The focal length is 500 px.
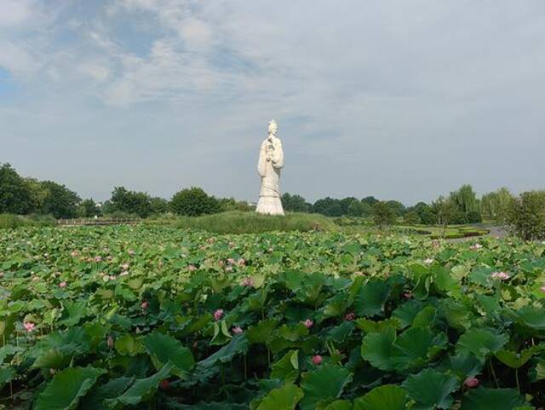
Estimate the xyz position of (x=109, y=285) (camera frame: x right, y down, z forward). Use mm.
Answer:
(-1119, 549, 3410)

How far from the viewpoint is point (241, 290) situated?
2.71m

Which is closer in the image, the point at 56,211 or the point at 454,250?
the point at 454,250

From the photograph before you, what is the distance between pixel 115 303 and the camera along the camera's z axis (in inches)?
125

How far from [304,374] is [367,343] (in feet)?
0.94

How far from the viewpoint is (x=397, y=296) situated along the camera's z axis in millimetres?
2219

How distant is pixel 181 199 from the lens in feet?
156

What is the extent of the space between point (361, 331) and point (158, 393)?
80 cm

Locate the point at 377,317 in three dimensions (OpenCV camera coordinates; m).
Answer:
(0.48, 0.51, 2.25)

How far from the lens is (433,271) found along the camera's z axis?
7.49ft

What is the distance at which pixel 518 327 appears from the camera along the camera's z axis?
1.61 metres

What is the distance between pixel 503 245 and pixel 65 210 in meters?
65.1

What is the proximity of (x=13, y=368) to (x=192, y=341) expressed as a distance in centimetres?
71

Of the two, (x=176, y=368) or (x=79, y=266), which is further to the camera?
(x=79, y=266)

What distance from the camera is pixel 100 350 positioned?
78.9 inches

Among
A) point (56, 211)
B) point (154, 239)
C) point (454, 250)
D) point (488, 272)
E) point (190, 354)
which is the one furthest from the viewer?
point (56, 211)

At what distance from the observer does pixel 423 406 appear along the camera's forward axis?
1.21m

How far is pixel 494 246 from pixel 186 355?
4.93 meters

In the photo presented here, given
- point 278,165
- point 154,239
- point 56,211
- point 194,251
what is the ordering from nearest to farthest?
point 194,251
point 154,239
point 278,165
point 56,211

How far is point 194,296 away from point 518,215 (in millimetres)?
19668

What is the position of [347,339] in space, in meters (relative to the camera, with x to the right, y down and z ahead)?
(0.28, 0.50, 1.86)

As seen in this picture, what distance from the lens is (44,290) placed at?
408 cm

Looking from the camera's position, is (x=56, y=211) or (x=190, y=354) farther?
(x=56, y=211)
